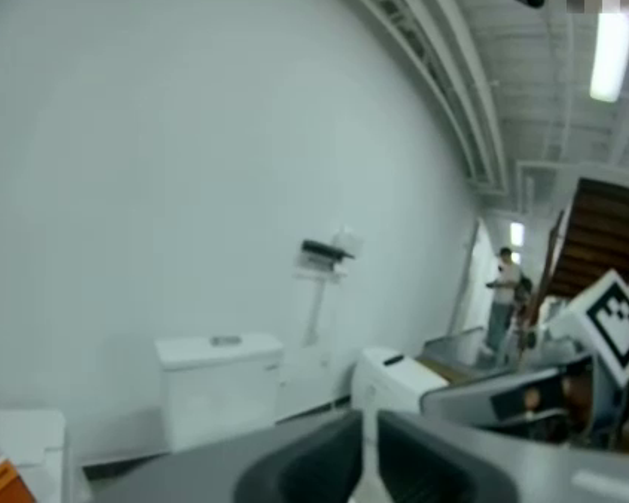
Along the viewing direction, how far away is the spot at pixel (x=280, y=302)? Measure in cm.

103.9

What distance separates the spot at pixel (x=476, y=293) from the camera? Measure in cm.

332.4

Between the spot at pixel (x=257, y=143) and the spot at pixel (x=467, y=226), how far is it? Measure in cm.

285.0

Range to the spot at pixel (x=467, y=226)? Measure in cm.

262.8

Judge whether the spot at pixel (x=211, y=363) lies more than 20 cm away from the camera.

Yep

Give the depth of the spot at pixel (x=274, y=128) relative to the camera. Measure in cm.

93.3

